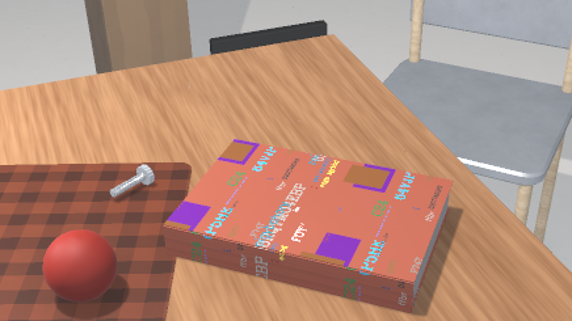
### Estimate how far the bolt at x=141, y=176 lies from the ball at x=80, y=265 in the physical scene. (in inches)
6.7 inches

### how far away is the book at x=314, y=223 from the camera in this shot
(in inches)
26.1 inches

### Distance of point x=343, y=298 from the lens (inches)?
25.0 inches

